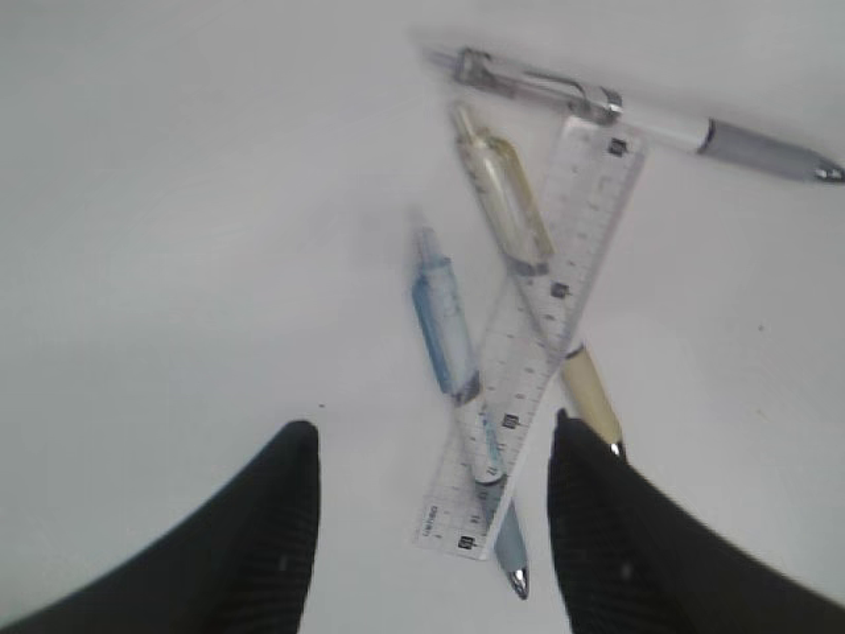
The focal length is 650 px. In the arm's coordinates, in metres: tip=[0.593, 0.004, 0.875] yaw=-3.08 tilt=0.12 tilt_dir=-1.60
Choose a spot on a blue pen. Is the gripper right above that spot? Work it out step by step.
Blue pen: pixel (445, 325)
Where the gripper would land: (427, 312)
Gap right in the picture ≈ 0.007 m
Gap up in the picture ≈ -0.005 m
Picture right, in the arm's axes = (cos(yaw), sin(yaw)) = (cos(-3.08), sin(-3.08)) = (-0.998, -0.062)
Picture up, in the arm's axes = (-sin(yaw), cos(yaw)) = (0.062, -0.998)
Move = gap right × picture right + gap up × picture up = 0.007 × (-0.998, -0.062) + (-0.005) × (0.062, -0.998) = (-0.007, 0.005) m
New position = tip + move = (0.593, 0.004) + (-0.007, 0.005) = (0.586, 0.009) m
Length of the move = √((-0.007)² + 0.005²) = 0.009 m
Lined up (within 0.02 m)? 0.009 < 0.02, so yes
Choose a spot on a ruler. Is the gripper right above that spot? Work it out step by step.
Ruler: pixel (541, 344)
Where the gripper would land: (427, 312)
Gap right in the picture ≈ 0.041 m
Gap up in the picture ≈ -0.013 m
Picture right, in the arm's axes = (cos(yaw), sin(yaw)) = (cos(-3.08), sin(-3.08)) = (-0.998, -0.062)
Picture up, in the arm's axes = (-sin(yaw), cos(yaw)) = (0.062, -0.998)
Move = gap right × picture right + gap up × picture up = 0.041 × (-0.998, -0.062) + (-0.013) × (0.062, -0.998) = (-0.042, 0.010) m
New position = tip + move = (0.593, 0.004) + (-0.042, 0.010) = (0.551, 0.014) m
Length of the move = √((-0.042)² + 0.010²) = 0.043 m
Lined up (within 0.02 m)? 0.043 ≥ 0.02, so no
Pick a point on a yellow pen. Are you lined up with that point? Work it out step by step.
Yellow pen: pixel (506, 198)
Where the gripper would land: (427, 312)
Gap right in the picture ≈ 0.025 m
Gap up in the picture ≈ 0.040 m
Picture right, in the arm's axes = (cos(yaw), sin(yaw)) = (cos(-3.08), sin(-3.08)) = (-0.998, -0.062)
Picture up, in the arm's axes = (-sin(yaw), cos(yaw)) = (0.062, -0.998)
Move = gap right × picture right + gap up × picture up = 0.025 × (-0.998, -0.062) + 0.040 × (0.062, -0.998) = (-0.022, -0.041) m
New position = tip + move = (0.593, 0.004) + (-0.022, -0.041) = (0.571, -0.037) m
Length of the move = √((-0.022)² + (-0.041)²) = 0.047 m
Lined up (within 0.02 m)? 0.047 ≥ 0.02, so no
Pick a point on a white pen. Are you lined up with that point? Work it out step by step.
White pen: pixel (635, 114)
Where the gripper would land: (427, 312)
Gap right in the picture ≈ 0.066 m
Gap up in the picture ≈ 0.066 m
Picture right, in the arm's axes = (cos(yaw), sin(yaw)) = (cos(-3.08), sin(-3.08)) = (-0.998, -0.062)
Picture up, in the arm's axes = (-sin(yaw), cos(yaw)) = (0.062, -0.998)
Move = gap right × picture right + gap up × picture up = 0.066 × (-0.998, -0.062) + 0.066 × (0.062, -0.998) = (-0.062, -0.070) m
New position = tip + move = (0.593, 0.004) + (-0.062, -0.070) = (0.531, -0.066) m
Length of the move = √((-0.062)² + (-0.070)²) = 0.094 m
Lined up (within 0.02 m)? 0.094 ≥ 0.02, so no
